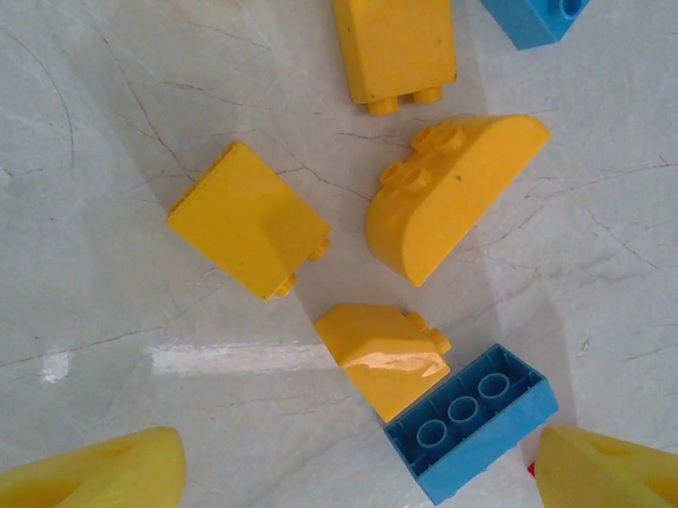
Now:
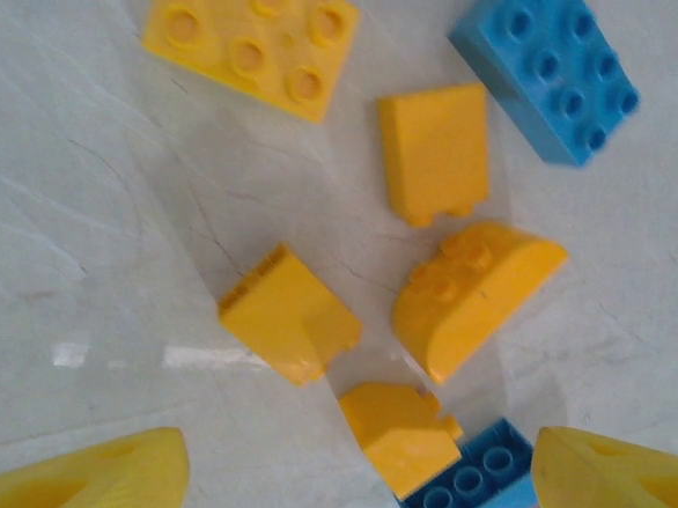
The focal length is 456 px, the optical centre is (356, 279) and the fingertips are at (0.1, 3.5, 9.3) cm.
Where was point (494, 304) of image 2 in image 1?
[471, 191]
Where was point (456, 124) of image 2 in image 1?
out of view
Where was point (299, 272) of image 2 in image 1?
[253, 165]
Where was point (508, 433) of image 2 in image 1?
[503, 359]
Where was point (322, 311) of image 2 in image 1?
[283, 212]
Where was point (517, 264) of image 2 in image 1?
[494, 140]
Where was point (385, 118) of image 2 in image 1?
out of view
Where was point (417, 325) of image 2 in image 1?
[389, 224]
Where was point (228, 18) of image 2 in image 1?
out of view
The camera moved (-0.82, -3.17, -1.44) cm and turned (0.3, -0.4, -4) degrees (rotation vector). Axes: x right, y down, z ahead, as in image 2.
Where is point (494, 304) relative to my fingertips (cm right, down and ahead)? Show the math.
In image 1: (471, 191)
Lens distortion: small
With the camera's turn undone = (471, 191) rotated by (-0.3, 0.4, 4) degrees = (480, 202)
Parallax in y = 202 - 304 = -102 px
Pixels from centre = 202 - 279 = -77 px
Depth = (focal length × move down - pixels from centre × move ahead) / parallax = (456 × (-3.17) - (-77) × (-1.44)) / (-102) = (-1445.52 - 110.88) / (-102) = -1556.4 / (-102) = 15.3 cm
Right of the camera = (x - centre x) × depth / focal length = (494 - 356) × 15.3 / 456 = 4.6 cm
Down from the camera = (y - centre y) × depth / focal length = (304 - 279) × 15.3 / 456 = 0.8 cm
From the fingertips = (right, down, depth) - fingertips = (4.6, 0.8, 15.3) - (0.1, 3.5, 9.3) = (4.5, -2.7, 6.0) cm
If I closed now, would that point be between the fingertips? no
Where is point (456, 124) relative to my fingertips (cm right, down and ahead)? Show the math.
In image 1: out of view, so can't triangulate
Depth ≈ 14.3 cm
Right of the camera = (x - centre x) × depth / focal length = (456 - 356) × 14.3 / 456 = 3.1 cm
Down from the camera = (y - centre y) × depth / focal length = (124 - 279) × 14.3 / 456 = -4.9 cm
From the fingertips = (right, down, depth) - fingertips = (3.1, -4.9, 14.3) - (0.1, 3.5, 9.3) = (3.0, -8.4, 5.0) cm
If I closed now, would that point be between the fingertips? no
